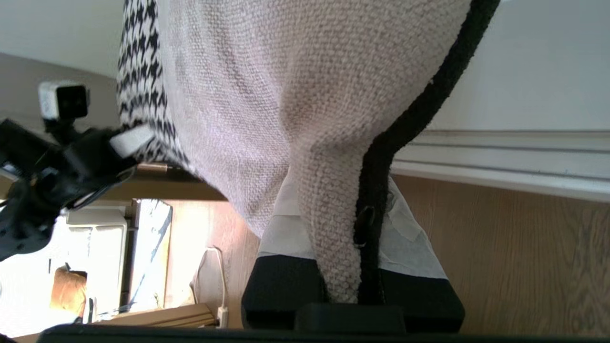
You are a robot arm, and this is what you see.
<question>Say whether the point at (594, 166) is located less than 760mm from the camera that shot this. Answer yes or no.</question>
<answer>Yes.</answer>
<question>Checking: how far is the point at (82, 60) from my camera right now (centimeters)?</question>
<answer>45.7cm.</answer>
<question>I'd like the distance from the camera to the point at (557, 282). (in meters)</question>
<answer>0.477m.</answer>
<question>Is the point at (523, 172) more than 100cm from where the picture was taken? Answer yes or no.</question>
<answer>No.</answer>
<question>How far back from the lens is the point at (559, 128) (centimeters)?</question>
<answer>43.3cm.</answer>
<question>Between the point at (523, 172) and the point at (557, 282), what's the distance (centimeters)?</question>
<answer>18.0cm.</answer>
